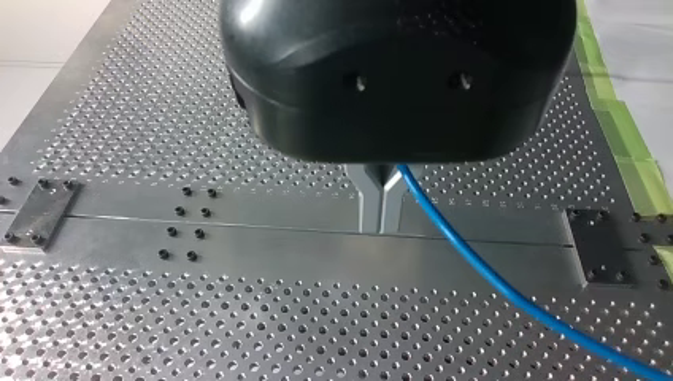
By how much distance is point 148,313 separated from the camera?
47.7 centimetres

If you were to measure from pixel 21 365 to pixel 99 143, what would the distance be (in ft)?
0.969

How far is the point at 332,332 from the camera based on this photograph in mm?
467

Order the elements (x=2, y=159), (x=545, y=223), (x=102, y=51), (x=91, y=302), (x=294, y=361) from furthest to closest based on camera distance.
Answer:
1. (x=102, y=51)
2. (x=2, y=159)
3. (x=545, y=223)
4. (x=91, y=302)
5. (x=294, y=361)

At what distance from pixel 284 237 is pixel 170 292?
5.16 inches

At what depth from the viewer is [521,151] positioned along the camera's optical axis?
2.073ft

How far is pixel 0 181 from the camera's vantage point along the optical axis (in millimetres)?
584

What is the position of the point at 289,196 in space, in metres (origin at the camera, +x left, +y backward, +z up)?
(0.063, -0.576, 0.011)

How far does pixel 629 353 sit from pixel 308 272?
0.319 m

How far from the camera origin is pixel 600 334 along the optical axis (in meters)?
0.470

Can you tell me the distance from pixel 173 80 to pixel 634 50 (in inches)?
28.92

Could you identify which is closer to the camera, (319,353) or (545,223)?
(319,353)

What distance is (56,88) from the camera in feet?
2.303

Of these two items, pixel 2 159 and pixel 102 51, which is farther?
pixel 102 51

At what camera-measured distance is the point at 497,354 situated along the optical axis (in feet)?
1.494

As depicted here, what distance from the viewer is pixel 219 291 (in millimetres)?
494

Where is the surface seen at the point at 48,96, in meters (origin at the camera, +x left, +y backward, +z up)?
(0.418, -0.689, 0.156)

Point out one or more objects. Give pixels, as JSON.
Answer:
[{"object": "blue cable", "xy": [491, 275]}]
